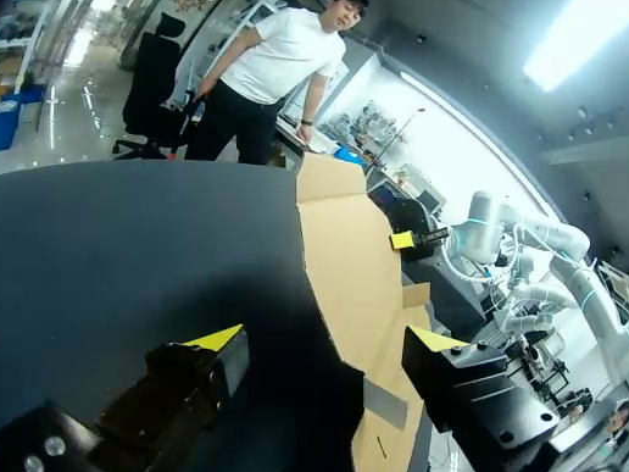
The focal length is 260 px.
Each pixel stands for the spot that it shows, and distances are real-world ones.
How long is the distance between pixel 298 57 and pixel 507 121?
4.083 metres

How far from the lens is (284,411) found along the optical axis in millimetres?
221

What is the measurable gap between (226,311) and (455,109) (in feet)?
15.380

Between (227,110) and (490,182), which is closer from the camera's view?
(227,110)

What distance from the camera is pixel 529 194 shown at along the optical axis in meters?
3.564

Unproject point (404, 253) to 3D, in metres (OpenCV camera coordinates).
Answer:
(0.155, 0.029, 0.426)

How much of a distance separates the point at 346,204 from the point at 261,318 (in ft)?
0.590

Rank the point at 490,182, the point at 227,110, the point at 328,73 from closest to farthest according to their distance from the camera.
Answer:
1. the point at 227,110
2. the point at 328,73
3. the point at 490,182

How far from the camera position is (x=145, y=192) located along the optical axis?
34.4 cm

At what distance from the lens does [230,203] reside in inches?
19.03

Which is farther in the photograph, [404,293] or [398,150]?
[398,150]

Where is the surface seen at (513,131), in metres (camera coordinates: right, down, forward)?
(3.339, -1.811, 3.092)

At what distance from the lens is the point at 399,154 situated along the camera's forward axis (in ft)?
14.538

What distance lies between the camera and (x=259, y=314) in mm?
316

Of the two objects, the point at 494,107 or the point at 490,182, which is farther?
the point at 490,182

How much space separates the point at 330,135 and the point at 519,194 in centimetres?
378.9

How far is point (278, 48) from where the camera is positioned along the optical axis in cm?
94.8

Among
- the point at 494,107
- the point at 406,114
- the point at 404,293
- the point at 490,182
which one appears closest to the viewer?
the point at 404,293

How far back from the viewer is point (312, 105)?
135.0 cm

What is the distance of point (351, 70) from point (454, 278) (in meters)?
4.088

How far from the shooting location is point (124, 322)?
0.618ft

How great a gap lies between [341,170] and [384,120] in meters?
4.874

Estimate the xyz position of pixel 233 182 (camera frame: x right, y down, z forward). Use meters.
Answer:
(-0.185, -0.122, 0.557)
